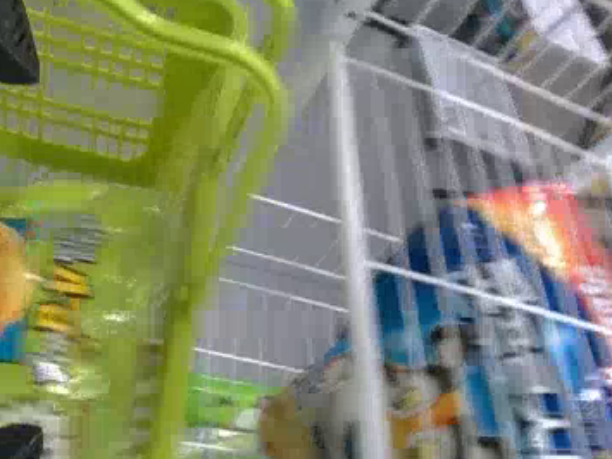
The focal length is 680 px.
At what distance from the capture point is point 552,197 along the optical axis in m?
0.493

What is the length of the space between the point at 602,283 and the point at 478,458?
0.145 meters

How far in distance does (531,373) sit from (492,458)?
5.7cm

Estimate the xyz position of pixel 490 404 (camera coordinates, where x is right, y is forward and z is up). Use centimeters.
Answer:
(11.5, 42.1, -11.0)

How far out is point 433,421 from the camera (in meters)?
0.441

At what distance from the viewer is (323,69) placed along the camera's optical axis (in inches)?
17.66

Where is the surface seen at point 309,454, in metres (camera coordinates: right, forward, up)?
(0.003, 0.516, -0.173)

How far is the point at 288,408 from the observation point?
0.548 m

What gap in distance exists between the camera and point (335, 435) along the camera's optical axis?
49.6 centimetres

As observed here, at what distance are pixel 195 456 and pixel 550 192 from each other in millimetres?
499

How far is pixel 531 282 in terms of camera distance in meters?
0.442

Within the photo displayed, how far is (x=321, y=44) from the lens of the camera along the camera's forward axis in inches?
17.34

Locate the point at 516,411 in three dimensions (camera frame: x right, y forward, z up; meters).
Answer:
(0.128, 0.410, -0.112)

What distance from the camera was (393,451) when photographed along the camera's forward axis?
45.1 centimetres

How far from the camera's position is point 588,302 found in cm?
43.9
